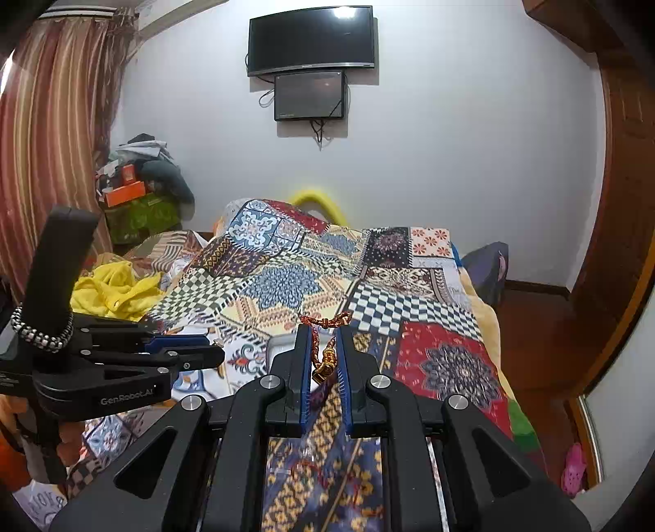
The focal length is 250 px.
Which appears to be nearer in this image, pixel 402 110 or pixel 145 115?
pixel 402 110

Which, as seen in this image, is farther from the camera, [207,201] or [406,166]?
[207,201]

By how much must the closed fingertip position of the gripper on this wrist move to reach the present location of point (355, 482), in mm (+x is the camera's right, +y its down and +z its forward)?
(30, 144, 29)

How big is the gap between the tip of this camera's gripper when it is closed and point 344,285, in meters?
0.302

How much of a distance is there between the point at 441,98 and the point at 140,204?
1872 millimetres

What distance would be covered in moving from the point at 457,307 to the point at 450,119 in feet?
3.849

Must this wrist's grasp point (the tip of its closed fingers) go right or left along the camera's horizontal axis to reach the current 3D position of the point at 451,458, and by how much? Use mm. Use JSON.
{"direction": "right", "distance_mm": 35}

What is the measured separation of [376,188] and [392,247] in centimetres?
74.8

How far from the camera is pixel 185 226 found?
5.745 feet

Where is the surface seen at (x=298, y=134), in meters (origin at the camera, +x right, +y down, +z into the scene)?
(-0.118, -0.779, 1.289)

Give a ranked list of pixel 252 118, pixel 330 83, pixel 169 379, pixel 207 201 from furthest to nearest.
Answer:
pixel 207 201 > pixel 252 118 > pixel 330 83 > pixel 169 379

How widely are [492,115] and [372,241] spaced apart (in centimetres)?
112.2

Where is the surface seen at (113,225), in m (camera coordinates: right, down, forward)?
(-1.439, -0.320, 1.312)

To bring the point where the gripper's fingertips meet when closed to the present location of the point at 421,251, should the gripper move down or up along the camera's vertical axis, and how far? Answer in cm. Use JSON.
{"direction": "up", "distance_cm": 9.2}

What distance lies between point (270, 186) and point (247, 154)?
25.9 centimetres

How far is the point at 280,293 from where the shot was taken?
409 millimetres

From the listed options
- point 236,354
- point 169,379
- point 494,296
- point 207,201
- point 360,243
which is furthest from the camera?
point 207,201

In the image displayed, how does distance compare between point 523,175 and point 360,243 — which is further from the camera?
point 523,175

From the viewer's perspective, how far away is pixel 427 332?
0.335m

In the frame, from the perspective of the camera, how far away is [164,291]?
619 mm

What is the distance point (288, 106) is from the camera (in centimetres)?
115.6

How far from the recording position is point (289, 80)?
1.079 meters

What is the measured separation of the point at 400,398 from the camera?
2.69 inches

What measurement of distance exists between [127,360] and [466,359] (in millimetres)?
355

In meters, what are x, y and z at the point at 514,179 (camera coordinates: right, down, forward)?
(1.154, -0.542, 1.093)

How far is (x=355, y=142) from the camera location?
125.0cm

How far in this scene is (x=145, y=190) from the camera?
4.154 ft
